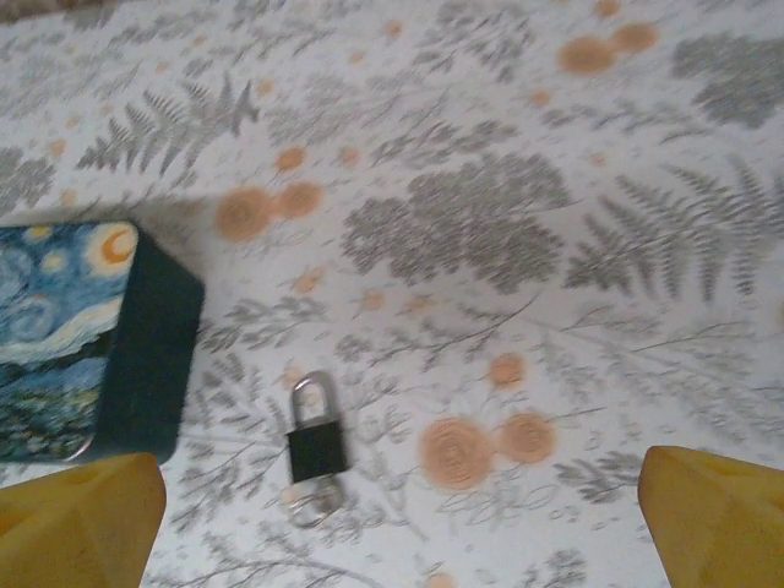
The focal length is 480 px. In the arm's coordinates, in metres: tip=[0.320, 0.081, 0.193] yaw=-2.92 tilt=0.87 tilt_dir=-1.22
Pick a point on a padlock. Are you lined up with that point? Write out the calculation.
Padlock: pixel (316, 448)
Going straight down, the gripper lands at: (452, 494)
Offset right in the picture: about -0.073 m
Offset up in the picture: about 0.025 m
Picture right, in the arm's axes = (cos(yaw), sin(yaw)) = (cos(-2.92), sin(-2.92)) = (-0.976, -0.220)
Picture up, in the arm's axes = (-sin(yaw), cos(yaw)) = (0.220, -0.976)
Move = offset right * picture right + offset up * picture up = -0.073 * (-0.976, -0.220) + 0.025 * (0.220, -0.976) = (0.077, -0.008) m
New position = tip + move = (0.320, 0.081) + (0.077, -0.008) = (0.397, 0.073) m
Distance to move = sqrt(0.077^2 + (-0.008)^2) = 0.077 m
Lined up (within 0.02 m)? 0.077 >= 0.02, so no
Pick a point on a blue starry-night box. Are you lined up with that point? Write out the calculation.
Blue starry-night box: pixel (72, 338)
Going straight down, the gripper lands at: (452, 494)
Offset right in the picture: about -0.182 m
Offset up in the picture: about 0.075 m
Picture right, in the arm's axes = (cos(yaw), sin(yaw)) = (cos(-2.92), sin(-2.92)) = (-0.976, -0.220)
Picture up, in the arm's axes = (-sin(yaw), cos(yaw)) = (0.220, -0.976)
Move = offset right * picture right + offset up * picture up = -0.182 * (-0.976, -0.220) + 0.075 * (0.220, -0.976) = (0.194, -0.033) m
New position = tip + move = (0.320, 0.081) + (0.194, -0.033) = (0.514, 0.048) m
Distance to move = sqrt(0.194^2 + (-0.033)^2) = 0.197 m
Lined up (within 0.02 m)? 0.197 >= 0.02, so no
